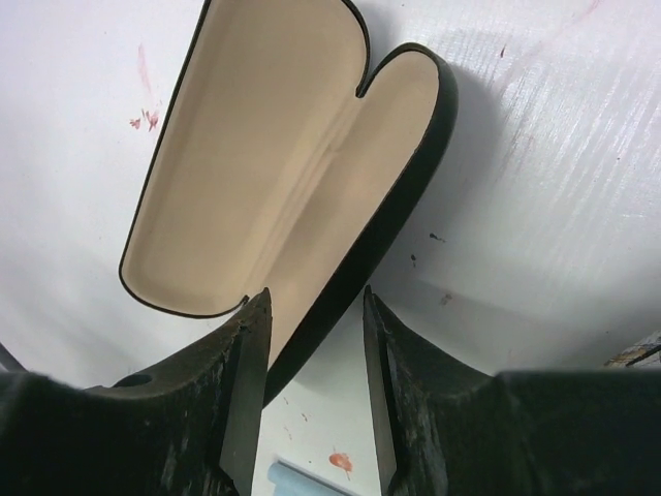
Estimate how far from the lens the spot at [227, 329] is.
10.9 cm
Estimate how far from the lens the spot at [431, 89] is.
13.3 cm
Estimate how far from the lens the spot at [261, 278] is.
19.9 cm
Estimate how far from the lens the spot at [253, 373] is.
11.4 cm
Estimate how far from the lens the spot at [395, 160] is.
14.8 cm
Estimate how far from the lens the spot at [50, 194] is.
30.1 cm
